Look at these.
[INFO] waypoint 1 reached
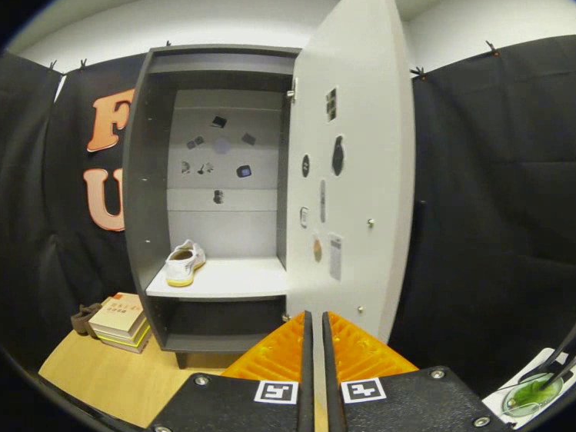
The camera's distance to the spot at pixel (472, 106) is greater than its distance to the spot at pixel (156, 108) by twenty-three centimetres.
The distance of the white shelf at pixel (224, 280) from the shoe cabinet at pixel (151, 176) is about thirty-four centimetres.
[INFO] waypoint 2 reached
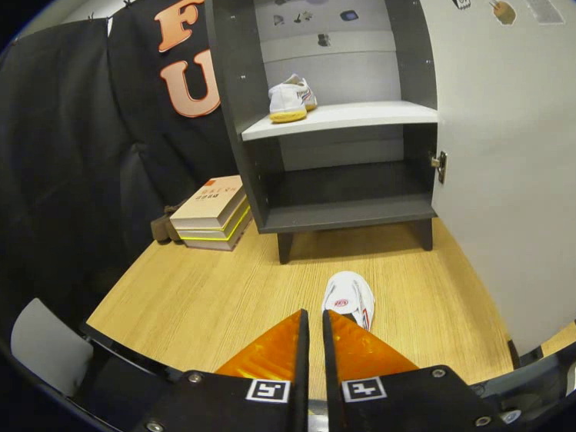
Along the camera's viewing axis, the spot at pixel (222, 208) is sixty-one centimetres out.
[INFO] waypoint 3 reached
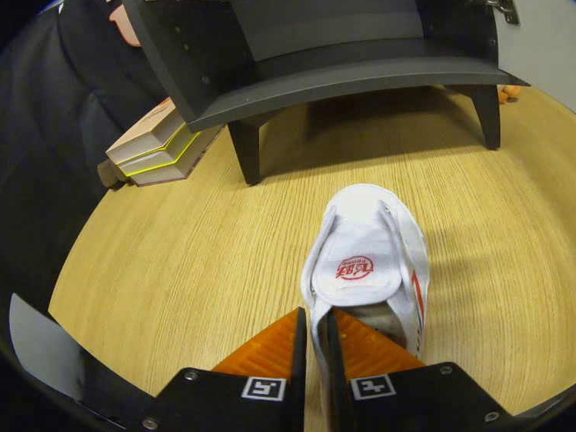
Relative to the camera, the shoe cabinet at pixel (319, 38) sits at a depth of thirty-five centimetres.
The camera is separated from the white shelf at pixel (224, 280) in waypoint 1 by fifty-six centimetres.
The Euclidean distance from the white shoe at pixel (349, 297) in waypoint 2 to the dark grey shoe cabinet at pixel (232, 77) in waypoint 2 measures forty-three centimetres.
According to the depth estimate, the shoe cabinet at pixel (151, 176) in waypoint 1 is fifty-five centimetres from the camera.
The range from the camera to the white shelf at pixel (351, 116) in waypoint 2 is thirty-six centimetres.
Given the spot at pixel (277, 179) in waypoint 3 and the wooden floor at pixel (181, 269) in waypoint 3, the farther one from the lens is the spot at pixel (277, 179) in waypoint 3.
